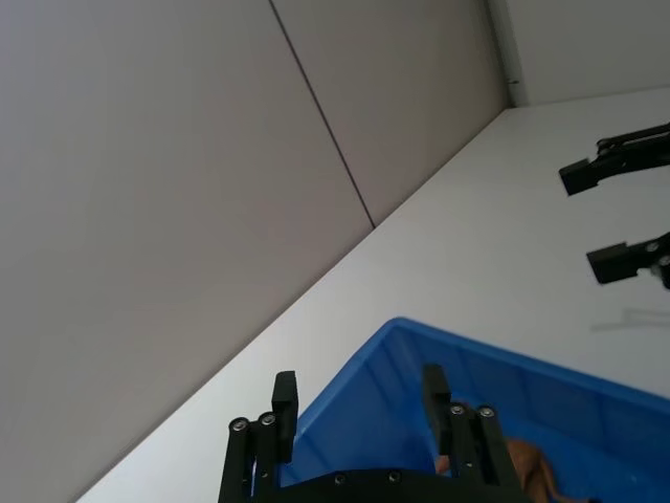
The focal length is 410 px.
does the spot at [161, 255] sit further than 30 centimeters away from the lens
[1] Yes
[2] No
1
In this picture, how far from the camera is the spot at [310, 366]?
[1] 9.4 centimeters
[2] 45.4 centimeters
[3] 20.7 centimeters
2
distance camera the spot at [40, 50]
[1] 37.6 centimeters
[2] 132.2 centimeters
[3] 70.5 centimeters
1
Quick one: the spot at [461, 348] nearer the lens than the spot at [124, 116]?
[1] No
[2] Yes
2
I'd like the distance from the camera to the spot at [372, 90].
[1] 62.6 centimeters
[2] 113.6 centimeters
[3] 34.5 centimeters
1
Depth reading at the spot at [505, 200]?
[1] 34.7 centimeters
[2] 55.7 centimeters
2
